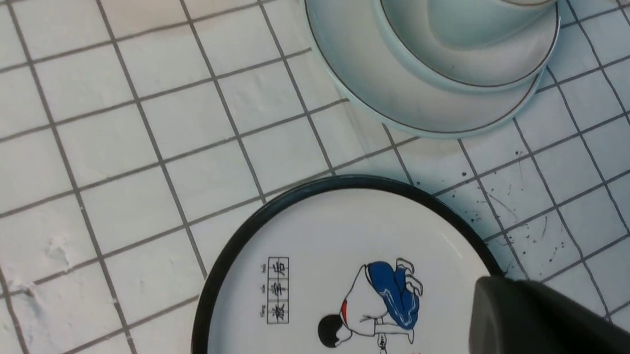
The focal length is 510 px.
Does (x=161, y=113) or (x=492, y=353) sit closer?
(x=492, y=353)

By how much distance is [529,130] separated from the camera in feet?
1.20

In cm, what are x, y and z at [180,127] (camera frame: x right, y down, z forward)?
(-8.1, -3.0, 30.6)

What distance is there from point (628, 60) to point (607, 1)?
0.05m

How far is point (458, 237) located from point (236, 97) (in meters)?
0.16

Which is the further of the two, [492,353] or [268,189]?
[268,189]

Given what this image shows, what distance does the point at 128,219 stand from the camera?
0.29 metres

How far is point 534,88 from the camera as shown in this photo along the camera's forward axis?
0.35m

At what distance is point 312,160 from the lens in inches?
12.61

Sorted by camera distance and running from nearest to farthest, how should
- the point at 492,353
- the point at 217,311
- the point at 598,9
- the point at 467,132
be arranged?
1. the point at 492,353
2. the point at 217,311
3. the point at 467,132
4. the point at 598,9

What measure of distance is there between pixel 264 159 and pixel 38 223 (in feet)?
0.42

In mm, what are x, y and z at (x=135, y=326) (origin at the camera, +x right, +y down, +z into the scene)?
(-96, 80, 274)

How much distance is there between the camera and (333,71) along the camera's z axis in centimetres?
31.6

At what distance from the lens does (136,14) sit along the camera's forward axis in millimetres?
317

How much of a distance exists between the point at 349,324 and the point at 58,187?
0.590 feet

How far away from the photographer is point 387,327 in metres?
0.30

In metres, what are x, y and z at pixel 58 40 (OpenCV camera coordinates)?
(-0.150, -0.080, 0.302)

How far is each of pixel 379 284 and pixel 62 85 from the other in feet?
0.71

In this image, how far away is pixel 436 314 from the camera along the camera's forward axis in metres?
0.31

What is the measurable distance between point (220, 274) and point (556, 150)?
254 millimetres

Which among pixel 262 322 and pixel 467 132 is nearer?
pixel 262 322

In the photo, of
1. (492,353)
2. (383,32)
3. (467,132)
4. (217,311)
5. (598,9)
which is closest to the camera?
(492,353)

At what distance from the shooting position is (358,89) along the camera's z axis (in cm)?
32.3
